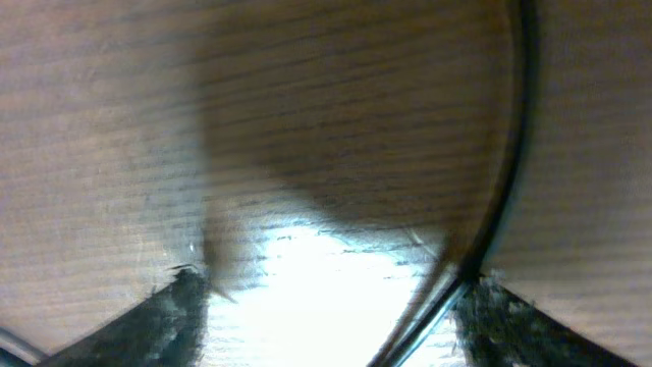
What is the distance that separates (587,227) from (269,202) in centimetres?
8.6

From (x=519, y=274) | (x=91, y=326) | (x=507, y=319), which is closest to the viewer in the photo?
(x=507, y=319)

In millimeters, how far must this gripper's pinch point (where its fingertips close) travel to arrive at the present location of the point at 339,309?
11

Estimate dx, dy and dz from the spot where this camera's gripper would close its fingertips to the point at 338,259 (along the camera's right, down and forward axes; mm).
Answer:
(5, -12, 2)

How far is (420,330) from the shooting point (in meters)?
0.103

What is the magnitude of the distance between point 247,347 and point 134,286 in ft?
0.138

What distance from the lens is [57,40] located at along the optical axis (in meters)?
0.083

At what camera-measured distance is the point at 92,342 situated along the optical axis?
6.3cm

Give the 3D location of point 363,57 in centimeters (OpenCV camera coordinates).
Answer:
(0.9, -2.9, 7.8)

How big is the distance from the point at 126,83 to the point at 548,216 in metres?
0.116

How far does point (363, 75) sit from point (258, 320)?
82 millimetres

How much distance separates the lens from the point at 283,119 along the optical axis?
84 mm

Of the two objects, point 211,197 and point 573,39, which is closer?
point 573,39

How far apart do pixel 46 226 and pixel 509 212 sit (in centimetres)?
13.7

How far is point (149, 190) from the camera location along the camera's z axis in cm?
9.5

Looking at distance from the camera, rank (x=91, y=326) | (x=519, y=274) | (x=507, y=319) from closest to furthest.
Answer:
(x=507, y=319) → (x=519, y=274) → (x=91, y=326)

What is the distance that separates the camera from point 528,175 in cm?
8.4

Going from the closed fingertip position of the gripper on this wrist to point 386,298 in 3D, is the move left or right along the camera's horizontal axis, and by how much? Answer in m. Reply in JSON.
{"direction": "right", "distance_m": 0.019}

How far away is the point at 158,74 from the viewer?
0.083m

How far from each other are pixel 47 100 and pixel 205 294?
7.1 cm

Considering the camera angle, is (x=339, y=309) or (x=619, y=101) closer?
(x=619, y=101)

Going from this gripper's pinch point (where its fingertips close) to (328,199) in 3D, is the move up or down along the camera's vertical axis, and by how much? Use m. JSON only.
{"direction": "up", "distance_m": 0.030}

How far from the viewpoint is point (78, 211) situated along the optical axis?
99 millimetres

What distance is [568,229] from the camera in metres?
0.088

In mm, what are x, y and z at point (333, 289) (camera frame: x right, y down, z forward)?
(3, 33, 100)

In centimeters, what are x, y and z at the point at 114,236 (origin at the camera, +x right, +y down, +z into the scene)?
(-6.4, 1.7, 10.1)

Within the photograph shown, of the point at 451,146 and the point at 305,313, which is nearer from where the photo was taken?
the point at 451,146
